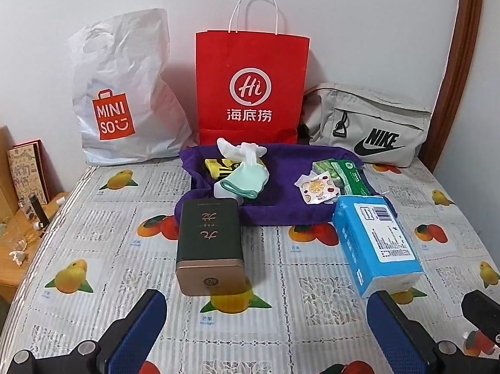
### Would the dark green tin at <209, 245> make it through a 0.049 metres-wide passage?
no

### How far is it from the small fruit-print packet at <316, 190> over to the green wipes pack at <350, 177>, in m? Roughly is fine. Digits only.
0.07

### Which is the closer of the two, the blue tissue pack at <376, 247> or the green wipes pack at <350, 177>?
blue tissue pack

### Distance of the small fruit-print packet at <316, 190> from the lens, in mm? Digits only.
482

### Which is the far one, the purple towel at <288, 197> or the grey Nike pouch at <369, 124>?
grey Nike pouch

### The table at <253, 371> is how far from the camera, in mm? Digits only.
258

